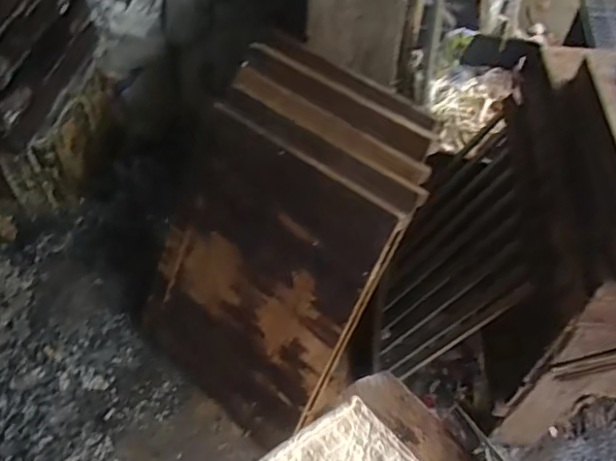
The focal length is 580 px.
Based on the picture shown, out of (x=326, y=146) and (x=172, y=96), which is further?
(x=172, y=96)

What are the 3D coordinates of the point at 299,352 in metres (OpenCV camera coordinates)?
(-0.017, 0.252, 1.192)

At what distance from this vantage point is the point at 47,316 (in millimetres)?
1549

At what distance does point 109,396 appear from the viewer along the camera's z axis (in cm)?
139.2

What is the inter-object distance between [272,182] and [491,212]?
0.471 m

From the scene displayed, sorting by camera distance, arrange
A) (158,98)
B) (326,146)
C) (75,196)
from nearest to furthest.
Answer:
(326,146) → (75,196) → (158,98)

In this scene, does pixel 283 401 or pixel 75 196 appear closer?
pixel 283 401

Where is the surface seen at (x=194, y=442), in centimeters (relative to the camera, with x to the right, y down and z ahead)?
(-26.2, 49.0, 131.5)

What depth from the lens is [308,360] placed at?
1182 mm

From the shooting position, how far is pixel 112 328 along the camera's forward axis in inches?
59.34

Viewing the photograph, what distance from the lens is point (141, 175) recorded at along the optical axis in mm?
1921

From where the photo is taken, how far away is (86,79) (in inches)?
68.35

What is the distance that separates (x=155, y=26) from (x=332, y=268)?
1207 mm

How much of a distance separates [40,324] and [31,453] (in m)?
0.354

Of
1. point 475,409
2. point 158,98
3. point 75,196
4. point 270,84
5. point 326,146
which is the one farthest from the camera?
point 158,98

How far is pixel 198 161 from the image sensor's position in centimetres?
128.4

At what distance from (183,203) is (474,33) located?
3.752 feet

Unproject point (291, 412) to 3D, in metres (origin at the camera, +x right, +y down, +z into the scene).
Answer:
(-0.036, 0.389, 1.230)

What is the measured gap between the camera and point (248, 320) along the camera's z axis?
1.259 m

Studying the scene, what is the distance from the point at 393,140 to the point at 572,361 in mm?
516

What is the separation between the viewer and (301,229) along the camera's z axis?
1146mm

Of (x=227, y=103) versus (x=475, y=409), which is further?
(x=475, y=409)

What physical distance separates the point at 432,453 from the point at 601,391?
819 mm
